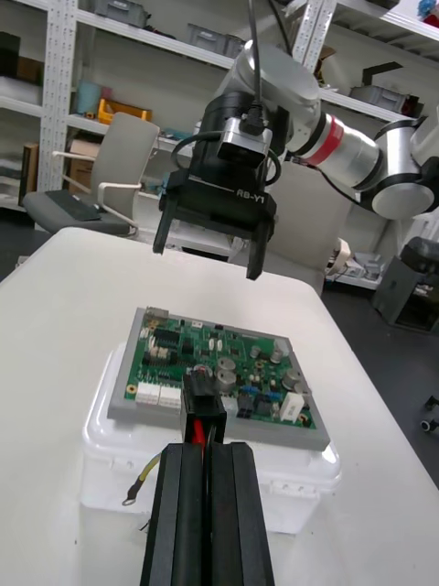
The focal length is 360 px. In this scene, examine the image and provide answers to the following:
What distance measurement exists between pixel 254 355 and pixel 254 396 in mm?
66

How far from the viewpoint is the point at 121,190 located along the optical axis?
177.8cm

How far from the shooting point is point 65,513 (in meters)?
0.34

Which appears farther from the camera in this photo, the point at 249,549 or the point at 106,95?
the point at 106,95

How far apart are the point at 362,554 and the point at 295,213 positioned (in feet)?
5.88

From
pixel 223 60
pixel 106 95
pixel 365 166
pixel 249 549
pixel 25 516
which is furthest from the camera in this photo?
pixel 106 95

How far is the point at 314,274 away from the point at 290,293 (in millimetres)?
1066

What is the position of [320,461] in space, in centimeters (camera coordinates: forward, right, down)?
(33.8, 9.9, 16.1)

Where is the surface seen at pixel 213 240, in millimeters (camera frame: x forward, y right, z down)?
(2795, -23, -399)

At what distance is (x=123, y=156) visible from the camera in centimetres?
193.2

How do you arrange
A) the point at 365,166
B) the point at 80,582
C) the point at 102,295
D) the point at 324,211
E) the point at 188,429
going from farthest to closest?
the point at 324,211 > the point at 102,295 > the point at 365,166 > the point at 80,582 > the point at 188,429

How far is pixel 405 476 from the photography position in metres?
0.51

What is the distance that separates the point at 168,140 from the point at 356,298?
202.5 cm

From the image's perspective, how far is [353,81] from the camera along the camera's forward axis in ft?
9.18

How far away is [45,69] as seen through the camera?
89.42 inches

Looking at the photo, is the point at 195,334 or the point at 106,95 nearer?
the point at 195,334

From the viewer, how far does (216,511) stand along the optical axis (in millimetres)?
85

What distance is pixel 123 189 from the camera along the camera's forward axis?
176.8 cm

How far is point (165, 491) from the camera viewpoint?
9.0cm

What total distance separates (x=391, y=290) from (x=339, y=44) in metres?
1.93

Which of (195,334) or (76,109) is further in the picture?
(76,109)

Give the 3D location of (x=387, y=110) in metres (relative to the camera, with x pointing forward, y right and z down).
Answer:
(2.579, 1.240, -1.318)

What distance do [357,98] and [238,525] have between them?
314.1 centimetres
